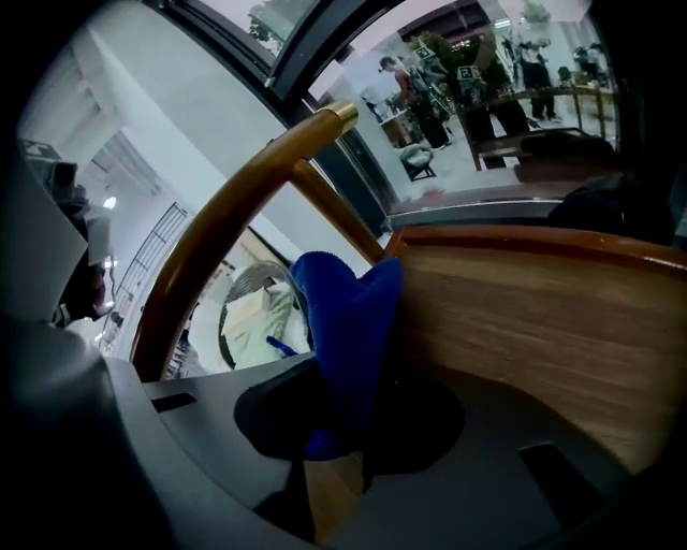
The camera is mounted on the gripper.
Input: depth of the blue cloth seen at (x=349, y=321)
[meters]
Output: 0.073 m.
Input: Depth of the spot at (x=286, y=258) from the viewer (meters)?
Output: 0.784 m.
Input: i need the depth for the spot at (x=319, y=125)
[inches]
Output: 3.7 in.
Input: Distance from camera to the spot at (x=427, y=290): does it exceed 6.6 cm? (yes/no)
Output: Yes.
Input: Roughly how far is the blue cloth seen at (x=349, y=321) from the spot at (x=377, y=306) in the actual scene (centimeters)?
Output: 1.6 cm.
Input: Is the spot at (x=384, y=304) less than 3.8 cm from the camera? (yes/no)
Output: No.
